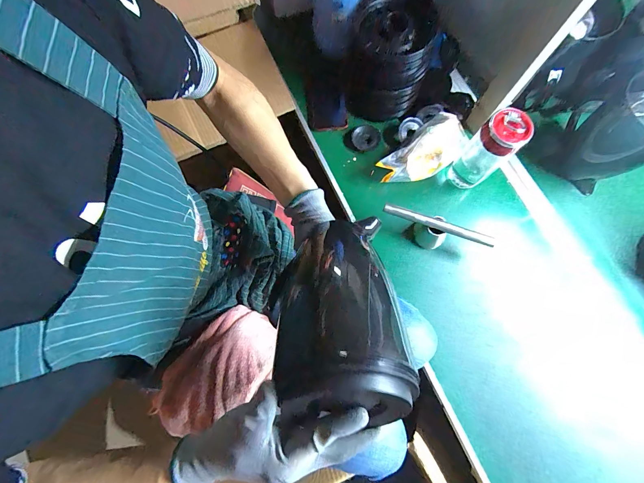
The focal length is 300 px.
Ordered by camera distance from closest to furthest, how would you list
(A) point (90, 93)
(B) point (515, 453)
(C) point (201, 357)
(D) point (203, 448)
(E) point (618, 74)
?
1. (A) point (90, 93)
2. (D) point (203, 448)
3. (C) point (201, 357)
4. (B) point (515, 453)
5. (E) point (618, 74)

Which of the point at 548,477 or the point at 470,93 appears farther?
the point at 470,93

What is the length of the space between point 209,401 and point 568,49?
2.705 ft

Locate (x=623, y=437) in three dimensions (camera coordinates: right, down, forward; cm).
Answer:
(51.7, 33.6, 51.7)

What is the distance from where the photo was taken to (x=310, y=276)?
1.339 ft

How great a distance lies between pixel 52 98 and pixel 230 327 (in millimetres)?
384

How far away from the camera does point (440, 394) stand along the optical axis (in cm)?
51.5

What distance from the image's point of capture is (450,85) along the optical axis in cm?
66.9

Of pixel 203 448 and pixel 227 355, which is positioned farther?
pixel 227 355

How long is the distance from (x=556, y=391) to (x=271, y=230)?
0.580m

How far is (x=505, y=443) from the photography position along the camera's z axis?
50.8cm

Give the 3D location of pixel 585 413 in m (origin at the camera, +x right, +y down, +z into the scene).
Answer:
(0.461, 0.302, 0.528)

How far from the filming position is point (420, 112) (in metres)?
0.630

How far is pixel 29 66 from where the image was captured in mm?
169

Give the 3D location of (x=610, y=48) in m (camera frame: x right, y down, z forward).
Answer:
(0.539, -0.361, 0.565)

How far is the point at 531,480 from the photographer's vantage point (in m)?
0.491

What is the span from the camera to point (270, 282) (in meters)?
0.514

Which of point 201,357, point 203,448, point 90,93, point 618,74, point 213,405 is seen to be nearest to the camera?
point 90,93

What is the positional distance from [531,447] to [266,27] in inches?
40.58

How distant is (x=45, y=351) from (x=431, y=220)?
1.712 feet

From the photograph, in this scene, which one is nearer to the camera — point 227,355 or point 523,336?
point 227,355

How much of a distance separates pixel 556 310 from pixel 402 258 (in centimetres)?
31.3

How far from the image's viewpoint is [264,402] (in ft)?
0.774
